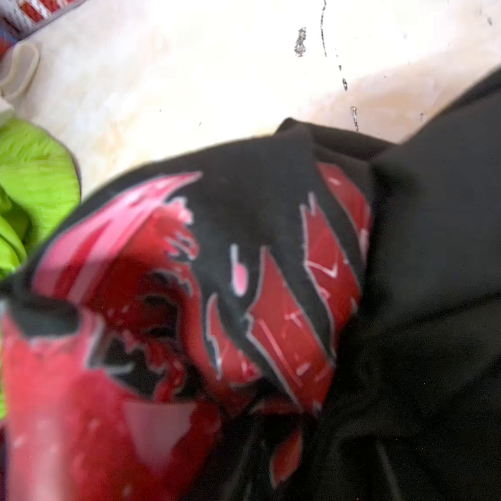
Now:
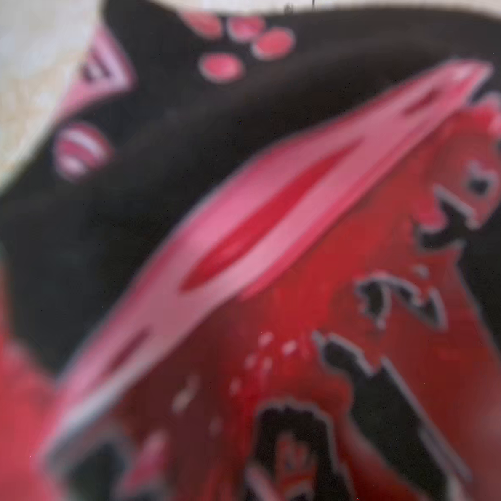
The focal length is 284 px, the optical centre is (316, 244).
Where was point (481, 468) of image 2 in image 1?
moved
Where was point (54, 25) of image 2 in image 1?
[139, 82]
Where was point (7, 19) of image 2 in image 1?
[112, 85]
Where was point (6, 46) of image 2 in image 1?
[111, 102]
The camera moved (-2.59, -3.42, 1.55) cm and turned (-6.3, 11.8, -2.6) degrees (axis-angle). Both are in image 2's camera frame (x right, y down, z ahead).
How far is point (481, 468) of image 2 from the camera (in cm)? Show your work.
Same point in image 1: it moved, so can't triangulate
Depth ≈ 6.5 cm
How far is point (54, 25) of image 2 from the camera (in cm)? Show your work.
Same point in image 1: (139, 82)
Lens distortion: small, but non-square pixels can throw off triangulation
Depth ≈ 16.9 cm
